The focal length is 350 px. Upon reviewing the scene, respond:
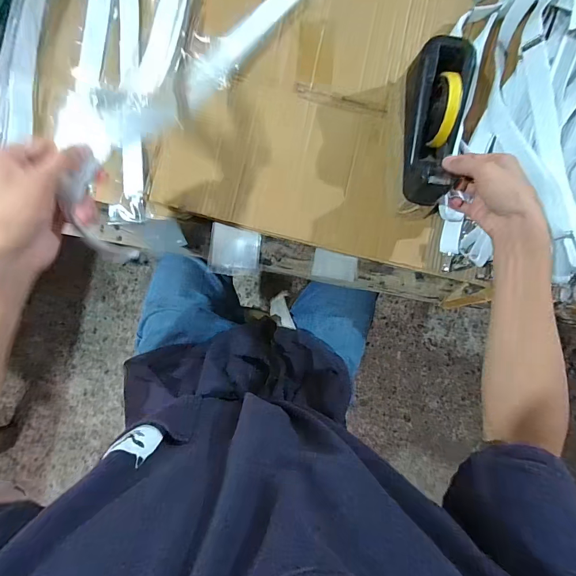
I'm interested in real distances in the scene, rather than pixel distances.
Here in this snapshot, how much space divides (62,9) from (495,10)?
0.634 meters

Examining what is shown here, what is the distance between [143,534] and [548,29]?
0.732 meters

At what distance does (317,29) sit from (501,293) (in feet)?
1.491

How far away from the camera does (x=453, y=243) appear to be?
505 millimetres

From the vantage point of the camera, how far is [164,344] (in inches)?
21.95

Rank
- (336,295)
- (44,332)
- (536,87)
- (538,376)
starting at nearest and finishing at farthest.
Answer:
(538,376) → (536,87) → (336,295) → (44,332)

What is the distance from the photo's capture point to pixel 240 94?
50.5 centimetres

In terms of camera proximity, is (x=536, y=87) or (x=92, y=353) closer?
(x=536, y=87)

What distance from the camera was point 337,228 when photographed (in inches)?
19.96

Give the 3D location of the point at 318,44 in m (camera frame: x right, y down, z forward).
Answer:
(0.046, -0.360, 0.520)

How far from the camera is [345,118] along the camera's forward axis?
520mm

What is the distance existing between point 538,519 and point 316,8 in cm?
67.3

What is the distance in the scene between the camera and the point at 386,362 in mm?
1292

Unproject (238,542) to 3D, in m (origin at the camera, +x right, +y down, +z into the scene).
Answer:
(-0.028, 0.141, 0.194)

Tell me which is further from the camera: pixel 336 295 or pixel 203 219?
pixel 336 295

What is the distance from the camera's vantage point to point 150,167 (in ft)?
1.598

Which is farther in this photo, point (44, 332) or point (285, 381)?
point (44, 332)

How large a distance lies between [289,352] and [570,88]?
544 mm

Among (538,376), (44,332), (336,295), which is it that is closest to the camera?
(538,376)

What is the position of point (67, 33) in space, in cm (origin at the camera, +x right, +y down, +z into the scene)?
(-32.2, -37.2, 51.4)

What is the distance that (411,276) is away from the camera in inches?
20.79

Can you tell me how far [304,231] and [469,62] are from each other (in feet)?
0.954

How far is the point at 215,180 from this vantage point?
1.613ft
